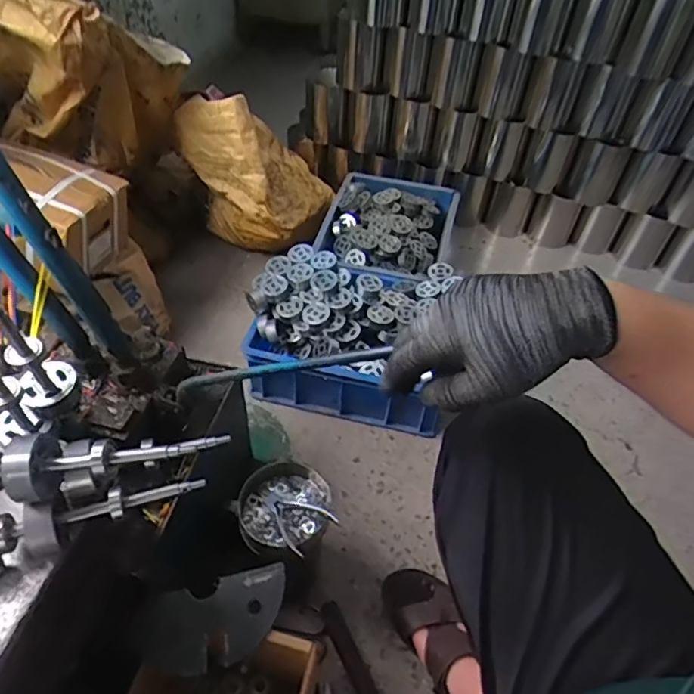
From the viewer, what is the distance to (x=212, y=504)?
838 millimetres

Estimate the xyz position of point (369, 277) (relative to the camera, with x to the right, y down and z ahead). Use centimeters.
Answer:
(4.6, -14.5, 113.9)

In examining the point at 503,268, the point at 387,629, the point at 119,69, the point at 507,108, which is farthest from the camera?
the point at 503,268

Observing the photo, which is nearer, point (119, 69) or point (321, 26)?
point (119, 69)

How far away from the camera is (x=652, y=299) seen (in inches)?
14.99

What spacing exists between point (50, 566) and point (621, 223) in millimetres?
1527

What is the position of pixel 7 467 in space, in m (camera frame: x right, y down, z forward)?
(-0.254, 0.090, 0.411)

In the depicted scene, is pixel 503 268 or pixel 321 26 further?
pixel 321 26

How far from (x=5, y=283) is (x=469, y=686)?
0.75 meters

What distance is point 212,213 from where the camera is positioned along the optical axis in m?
1.48

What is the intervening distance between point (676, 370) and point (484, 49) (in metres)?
1.22

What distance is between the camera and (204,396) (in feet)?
2.64

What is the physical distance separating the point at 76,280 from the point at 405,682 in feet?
2.34

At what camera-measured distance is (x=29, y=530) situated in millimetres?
434

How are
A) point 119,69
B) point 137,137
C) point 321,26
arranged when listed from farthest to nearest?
point 321,26 > point 137,137 > point 119,69

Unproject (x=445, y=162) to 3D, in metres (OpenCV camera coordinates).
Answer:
(0.276, -0.515, 1.537)

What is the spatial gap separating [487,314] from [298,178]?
3.911 ft

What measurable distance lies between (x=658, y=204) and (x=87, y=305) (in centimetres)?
147.1

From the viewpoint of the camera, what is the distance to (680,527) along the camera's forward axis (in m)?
1.02

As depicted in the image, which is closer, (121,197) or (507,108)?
(121,197)

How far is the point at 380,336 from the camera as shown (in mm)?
1082

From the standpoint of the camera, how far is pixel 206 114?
1150mm

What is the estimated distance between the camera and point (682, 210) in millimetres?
1462
